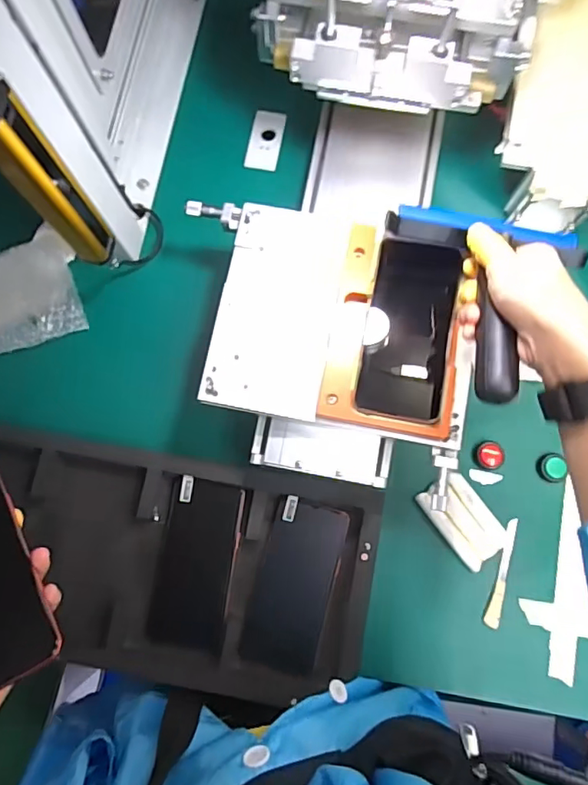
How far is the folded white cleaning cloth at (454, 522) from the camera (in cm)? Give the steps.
Edges: (434, 483), (492, 557)
Physical span across the view ≈ 10.3 cm
Apparent span = sqrt((492 - 434)^2 + (557 - 483)^2) = 94 px
Focal length ≈ 530 px
Depth = focal length * physical span / apparent span = 530 * 10.3 / 94 = 58.1 cm
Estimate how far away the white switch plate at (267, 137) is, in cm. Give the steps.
Edges: (270, 111), (257, 170)
Physical span across the view ≈ 7.5 cm
Apparent span = sqrt((270 - 257)^2 + (170 - 111)^2) = 60 px
Depth = focal length * physical span / apparent span = 530 * 7.5 / 60 = 66.2 cm
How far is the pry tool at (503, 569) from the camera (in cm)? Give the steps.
Edges: (514, 519), (489, 628)
Physical span across the view ≈ 12.1 cm
Apparent span = sqrt((514 - 489)^2 + (628 - 519)^2) = 112 px
Depth = focal length * physical span / apparent span = 530 * 12.1 / 112 = 57.3 cm
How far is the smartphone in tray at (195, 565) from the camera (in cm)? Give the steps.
Edges: (213, 481), (182, 648)
Physical span across the view ≈ 17.6 cm
Apparent span = sqrt((213 - 182)^2 + (648 - 481)^2) = 170 px
Depth = focal length * physical span / apparent span = 530 * 17.6 / 170 = 54.9 cm
